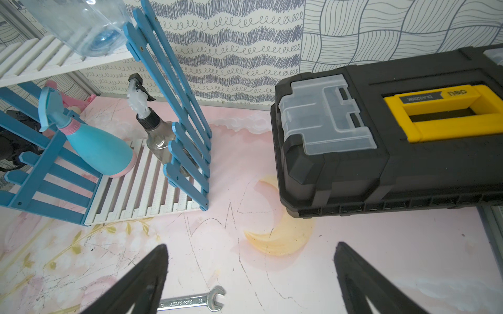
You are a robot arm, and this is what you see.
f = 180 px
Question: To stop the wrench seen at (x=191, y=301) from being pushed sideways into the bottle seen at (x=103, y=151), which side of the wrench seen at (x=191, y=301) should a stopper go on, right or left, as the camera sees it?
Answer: Left.

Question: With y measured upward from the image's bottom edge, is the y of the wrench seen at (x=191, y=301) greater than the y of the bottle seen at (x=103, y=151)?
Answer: No.

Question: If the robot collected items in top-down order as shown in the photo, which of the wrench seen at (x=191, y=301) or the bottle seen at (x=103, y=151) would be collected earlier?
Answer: The bottle.

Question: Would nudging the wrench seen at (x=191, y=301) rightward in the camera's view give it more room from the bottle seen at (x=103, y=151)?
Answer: Yes.

